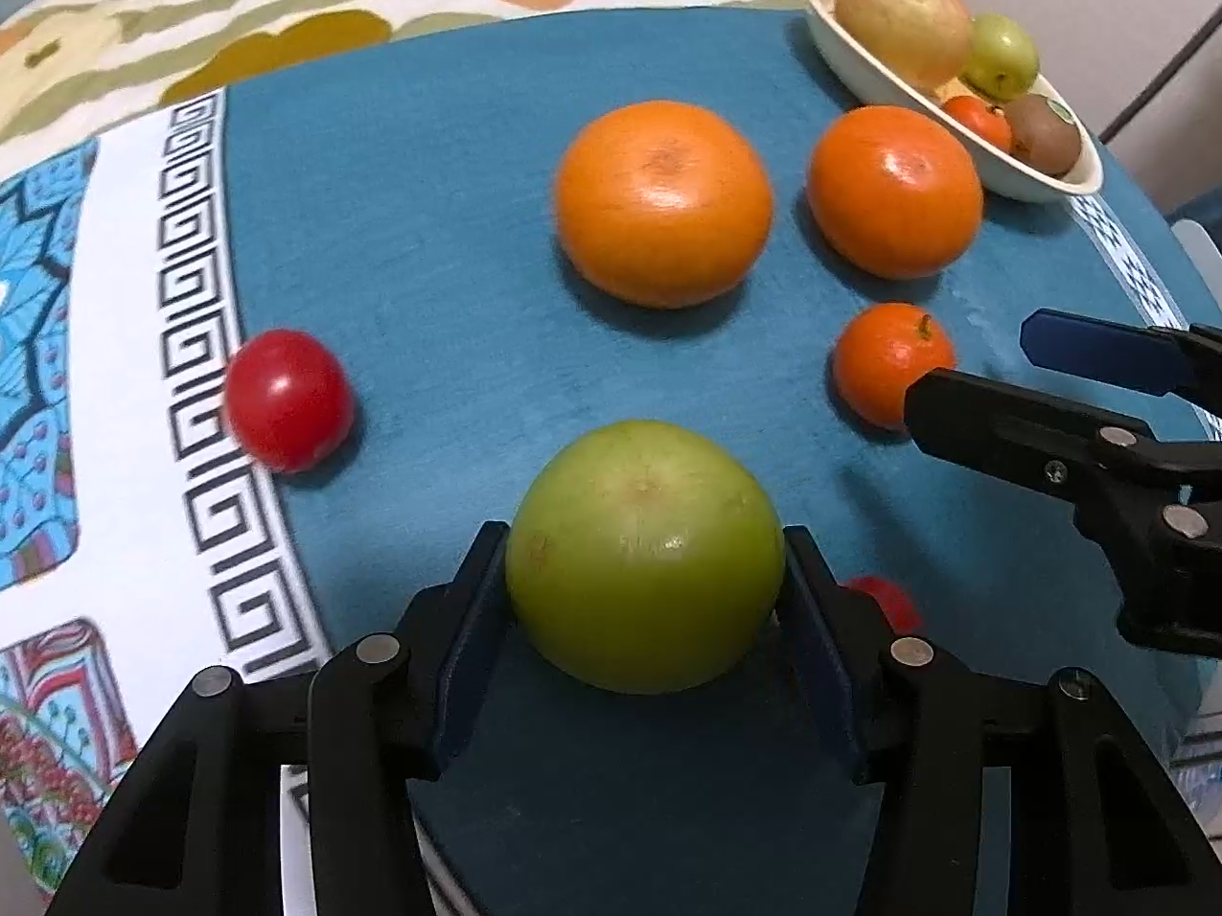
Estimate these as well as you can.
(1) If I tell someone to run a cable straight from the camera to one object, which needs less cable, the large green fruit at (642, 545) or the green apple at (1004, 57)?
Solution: the large green fruit
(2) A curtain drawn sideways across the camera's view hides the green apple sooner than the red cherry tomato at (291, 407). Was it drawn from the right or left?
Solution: right
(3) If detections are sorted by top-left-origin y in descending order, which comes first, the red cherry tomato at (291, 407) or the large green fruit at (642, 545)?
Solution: the large green fruit
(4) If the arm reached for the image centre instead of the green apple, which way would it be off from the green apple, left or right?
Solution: left
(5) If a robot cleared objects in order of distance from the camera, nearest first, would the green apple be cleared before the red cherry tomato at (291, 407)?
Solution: no
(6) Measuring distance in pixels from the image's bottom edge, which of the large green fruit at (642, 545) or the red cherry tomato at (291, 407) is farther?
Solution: the red cherry tomato
